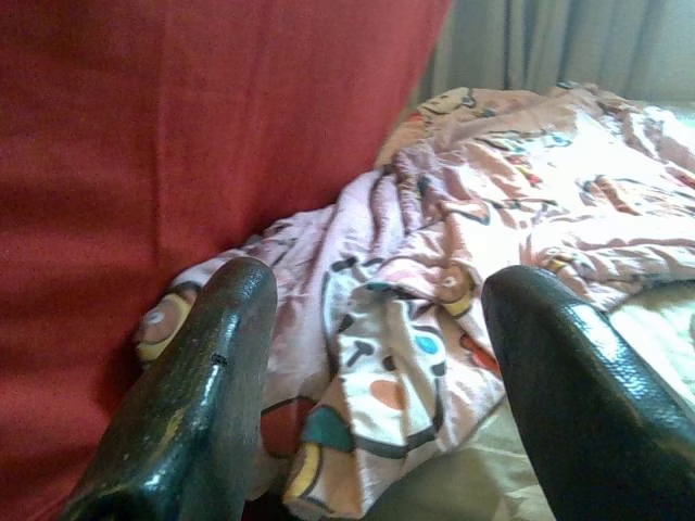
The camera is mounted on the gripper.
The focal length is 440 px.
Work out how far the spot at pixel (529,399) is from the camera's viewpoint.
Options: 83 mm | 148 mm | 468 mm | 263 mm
83 mm
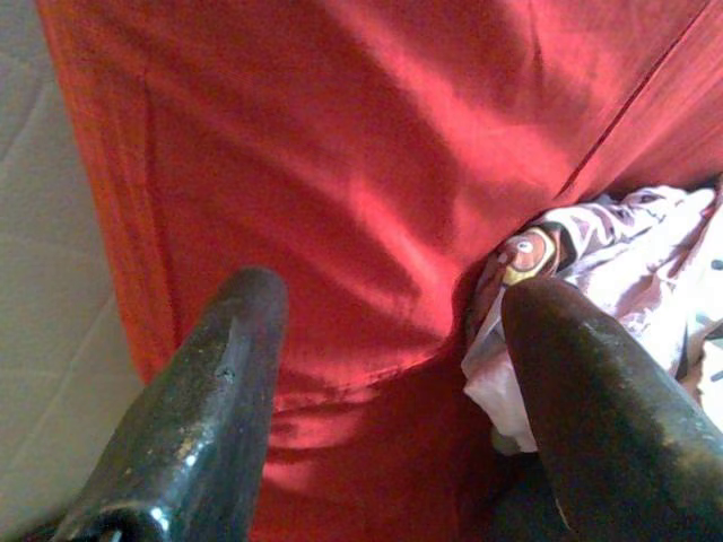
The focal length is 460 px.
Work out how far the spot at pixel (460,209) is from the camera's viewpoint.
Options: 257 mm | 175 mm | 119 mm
257 mm
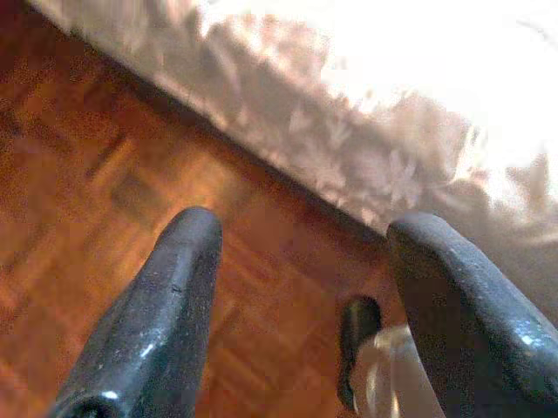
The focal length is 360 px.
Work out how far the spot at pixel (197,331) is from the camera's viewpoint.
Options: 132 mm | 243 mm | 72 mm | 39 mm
72 mm
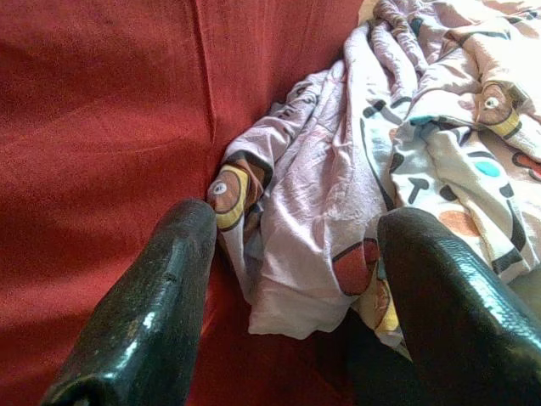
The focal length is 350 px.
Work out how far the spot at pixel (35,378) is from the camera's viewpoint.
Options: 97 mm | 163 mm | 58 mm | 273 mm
163 mm
